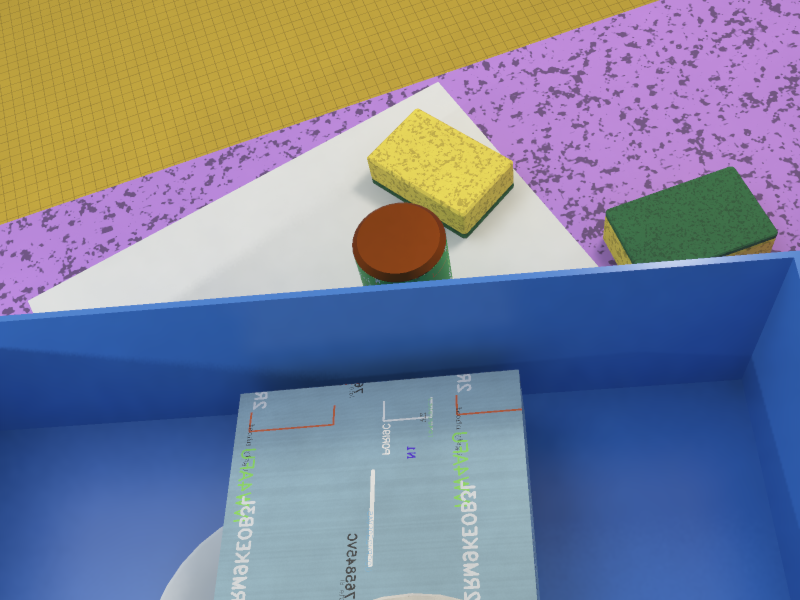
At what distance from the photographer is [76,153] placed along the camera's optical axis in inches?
70.42

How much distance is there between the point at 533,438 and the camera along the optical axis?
69.2cm

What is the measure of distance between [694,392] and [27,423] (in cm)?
51.2

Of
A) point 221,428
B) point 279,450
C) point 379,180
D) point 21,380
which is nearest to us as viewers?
point 279,450

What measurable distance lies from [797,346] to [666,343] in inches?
3.94

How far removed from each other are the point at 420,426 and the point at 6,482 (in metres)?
0.34

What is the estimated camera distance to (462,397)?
0.63m

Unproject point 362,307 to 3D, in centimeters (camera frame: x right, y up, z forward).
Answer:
(-2.4, -0.5, 59.3)

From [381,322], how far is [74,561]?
29.8 cm

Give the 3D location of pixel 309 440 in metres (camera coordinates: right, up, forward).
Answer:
(-0.060, -0.094, 0.628)

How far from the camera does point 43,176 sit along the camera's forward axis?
1.77m

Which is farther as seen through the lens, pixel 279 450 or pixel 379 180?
pixel 379 180

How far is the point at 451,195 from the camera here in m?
0.77

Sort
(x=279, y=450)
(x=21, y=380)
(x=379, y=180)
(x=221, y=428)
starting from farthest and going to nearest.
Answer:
(x=379, y=180) → (x=221, y=428) → (x=21, y=380) → (x=279, y=450)

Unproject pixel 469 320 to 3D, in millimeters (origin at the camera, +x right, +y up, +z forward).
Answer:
(45, -13, 610)

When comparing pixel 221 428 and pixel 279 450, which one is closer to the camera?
pixel 279 450

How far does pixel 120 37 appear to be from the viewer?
1935 mm

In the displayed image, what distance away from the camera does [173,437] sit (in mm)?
730

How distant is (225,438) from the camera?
0.72 meters

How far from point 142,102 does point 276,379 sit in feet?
4.27

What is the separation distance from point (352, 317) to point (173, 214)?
30.8cm

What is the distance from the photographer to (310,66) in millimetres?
1825
